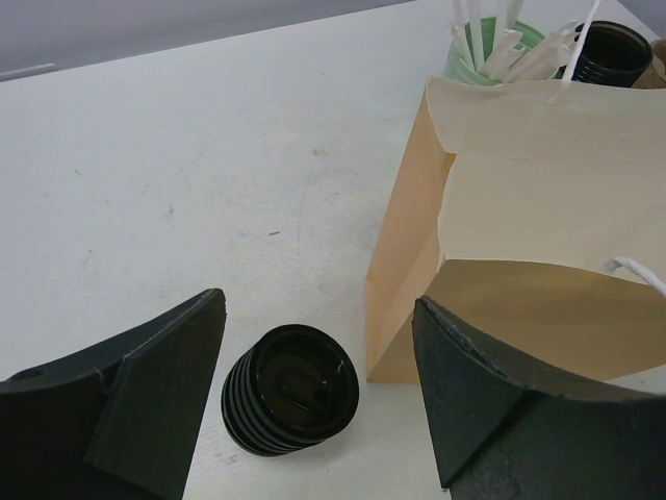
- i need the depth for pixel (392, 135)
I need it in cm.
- about 54.2 centimeters
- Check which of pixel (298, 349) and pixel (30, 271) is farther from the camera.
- pixel (30, 271)
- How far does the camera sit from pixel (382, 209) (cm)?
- about 48.7 centimeters
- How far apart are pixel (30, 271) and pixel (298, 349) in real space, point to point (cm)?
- about 31.9 centimeters
